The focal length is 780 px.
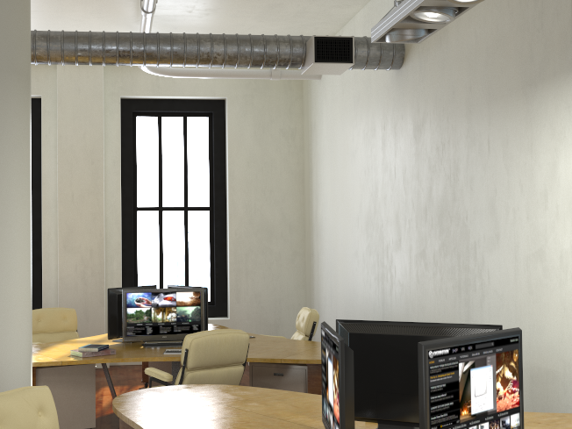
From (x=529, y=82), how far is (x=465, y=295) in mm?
1860

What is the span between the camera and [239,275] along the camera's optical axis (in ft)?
38.0

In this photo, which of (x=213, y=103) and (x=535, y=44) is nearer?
(x=535, y=44)

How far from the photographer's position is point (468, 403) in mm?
3266

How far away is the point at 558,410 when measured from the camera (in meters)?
5.29

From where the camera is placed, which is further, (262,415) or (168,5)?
(168,5)

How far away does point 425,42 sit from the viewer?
740cm

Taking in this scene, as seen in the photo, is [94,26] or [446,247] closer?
[446,247]

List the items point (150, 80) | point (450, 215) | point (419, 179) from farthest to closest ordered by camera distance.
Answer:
point (150, 80)
point (419, 179)
point (450, 215)

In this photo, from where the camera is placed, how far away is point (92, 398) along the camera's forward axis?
6827 mm

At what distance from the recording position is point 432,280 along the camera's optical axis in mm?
7260

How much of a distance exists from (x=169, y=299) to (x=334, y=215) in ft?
11.3

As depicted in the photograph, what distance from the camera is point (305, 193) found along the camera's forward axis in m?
11.8

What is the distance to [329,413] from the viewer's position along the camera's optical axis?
11.7ft

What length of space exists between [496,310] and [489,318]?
0.45 ft

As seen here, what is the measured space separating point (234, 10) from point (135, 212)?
12.5ft

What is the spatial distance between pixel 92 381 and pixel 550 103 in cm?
437

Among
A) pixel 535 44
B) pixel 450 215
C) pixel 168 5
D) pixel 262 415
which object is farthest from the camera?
pixel 168 5

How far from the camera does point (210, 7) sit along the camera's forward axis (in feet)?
29.2

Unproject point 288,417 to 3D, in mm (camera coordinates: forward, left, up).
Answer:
(4260, -8, -1108)

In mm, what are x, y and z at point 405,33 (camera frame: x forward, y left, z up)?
(4519, -664, 1018)

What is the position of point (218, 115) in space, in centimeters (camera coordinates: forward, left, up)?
(1183, 104, 151)

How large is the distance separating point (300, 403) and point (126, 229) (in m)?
7.27
